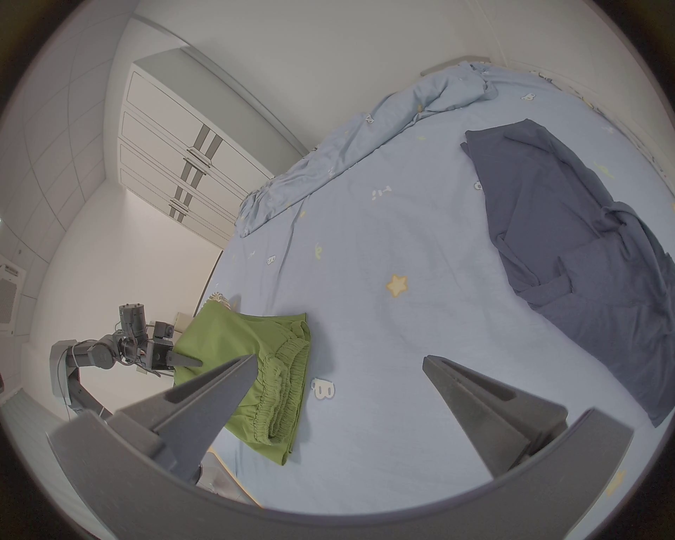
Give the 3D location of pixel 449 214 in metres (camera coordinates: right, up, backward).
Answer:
(0.184, 0.090, -0.262)

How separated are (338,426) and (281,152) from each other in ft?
5.607

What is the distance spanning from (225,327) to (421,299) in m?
0.301

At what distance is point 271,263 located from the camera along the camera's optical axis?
574 millimetres

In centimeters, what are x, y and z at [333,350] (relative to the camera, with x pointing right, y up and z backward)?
(-0.6, -12.9, -28.0)

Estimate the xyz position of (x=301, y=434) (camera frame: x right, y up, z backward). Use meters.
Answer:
(-0.058, -0.265, -0.230)

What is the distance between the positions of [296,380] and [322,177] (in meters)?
0.634

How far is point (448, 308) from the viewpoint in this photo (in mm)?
206

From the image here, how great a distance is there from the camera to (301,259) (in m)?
0.470

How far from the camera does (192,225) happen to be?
1829mm

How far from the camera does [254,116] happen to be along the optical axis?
1.131 metres

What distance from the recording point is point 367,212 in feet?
1.294

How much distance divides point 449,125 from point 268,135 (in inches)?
56.11

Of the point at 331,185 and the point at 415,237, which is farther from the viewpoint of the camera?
the point at 331,185

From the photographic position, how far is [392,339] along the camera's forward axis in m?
0.232

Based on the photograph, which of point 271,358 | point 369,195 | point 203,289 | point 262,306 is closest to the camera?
point 271,358

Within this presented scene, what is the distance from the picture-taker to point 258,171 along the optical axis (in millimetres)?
1196

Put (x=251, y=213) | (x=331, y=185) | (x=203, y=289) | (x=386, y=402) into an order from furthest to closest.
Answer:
(x=203, y=289) > (x=251, y=213) > (x=331, y=185) > (x=386, y=402)

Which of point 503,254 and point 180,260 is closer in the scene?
point 503,254

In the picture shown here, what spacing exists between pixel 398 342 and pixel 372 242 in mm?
188

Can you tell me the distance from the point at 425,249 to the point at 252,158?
4.433 ft

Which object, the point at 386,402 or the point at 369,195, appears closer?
the point at 386,402

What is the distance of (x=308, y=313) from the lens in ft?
1.178
